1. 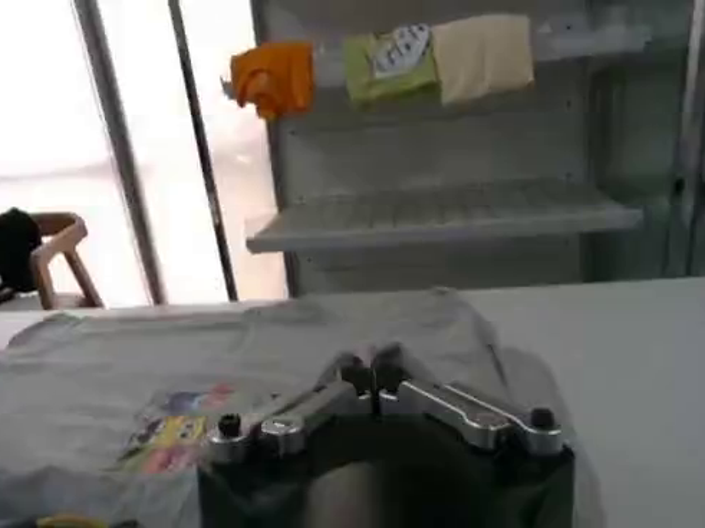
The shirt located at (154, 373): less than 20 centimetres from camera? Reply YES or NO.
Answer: NO
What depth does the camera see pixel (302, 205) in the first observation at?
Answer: About 146 centimetres
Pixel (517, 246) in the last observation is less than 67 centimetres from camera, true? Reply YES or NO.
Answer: NO
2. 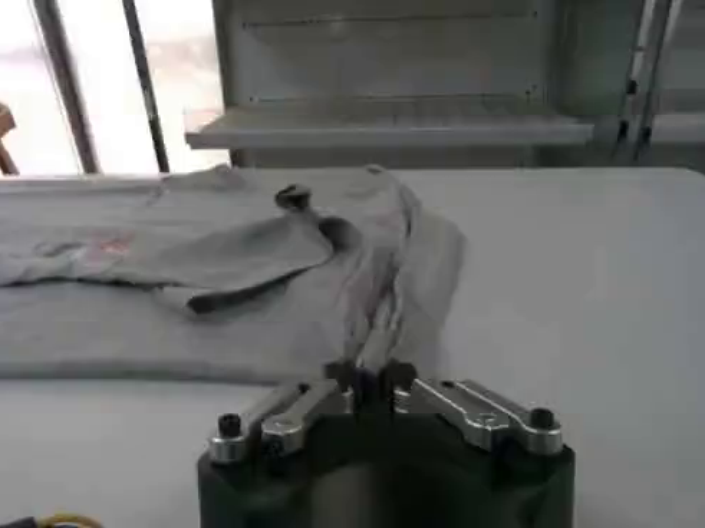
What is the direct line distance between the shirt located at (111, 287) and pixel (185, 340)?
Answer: About 10 centimetres
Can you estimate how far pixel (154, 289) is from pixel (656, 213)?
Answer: About 41 centimetres
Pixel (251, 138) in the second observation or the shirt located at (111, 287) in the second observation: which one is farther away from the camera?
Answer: Pixel (251, 138) in the second observation
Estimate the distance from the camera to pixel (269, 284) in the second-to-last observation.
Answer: About 187 centimetres
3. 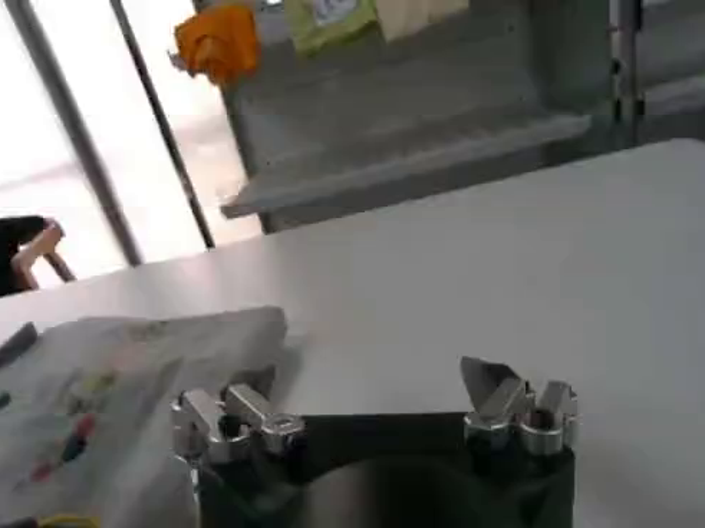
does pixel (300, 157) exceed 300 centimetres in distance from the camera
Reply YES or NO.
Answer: NO
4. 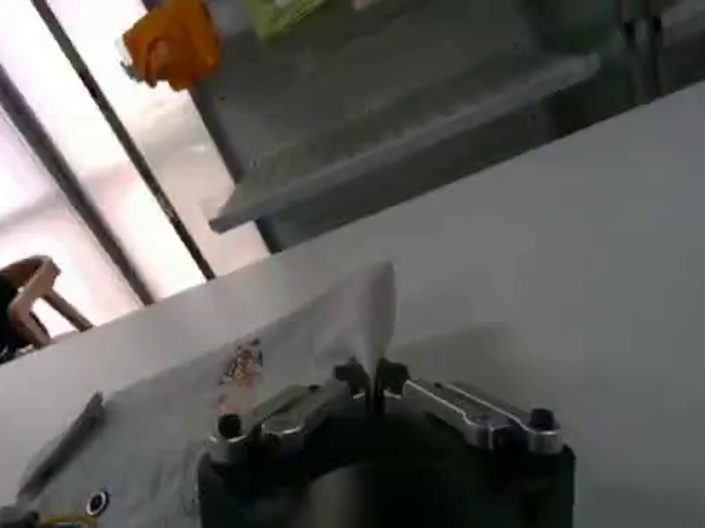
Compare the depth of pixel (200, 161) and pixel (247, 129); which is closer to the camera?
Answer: Pixel (247, 129)
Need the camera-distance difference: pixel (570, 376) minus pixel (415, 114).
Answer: About -93 centimetres
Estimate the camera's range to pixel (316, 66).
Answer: About 132 centimetres
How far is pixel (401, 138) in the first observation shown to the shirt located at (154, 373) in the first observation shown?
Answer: About 111 centimetres
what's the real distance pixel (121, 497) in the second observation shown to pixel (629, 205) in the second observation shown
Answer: About 44 centimetres
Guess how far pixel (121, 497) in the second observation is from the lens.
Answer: About 18 centimetres
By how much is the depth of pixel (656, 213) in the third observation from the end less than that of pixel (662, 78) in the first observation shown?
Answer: 76 centimetres
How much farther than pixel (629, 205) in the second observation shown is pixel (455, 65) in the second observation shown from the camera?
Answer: About 90 centimetres
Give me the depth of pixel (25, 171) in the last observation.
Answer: About 177 centimetres
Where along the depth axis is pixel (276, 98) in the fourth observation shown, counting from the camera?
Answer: About 136 centimetres
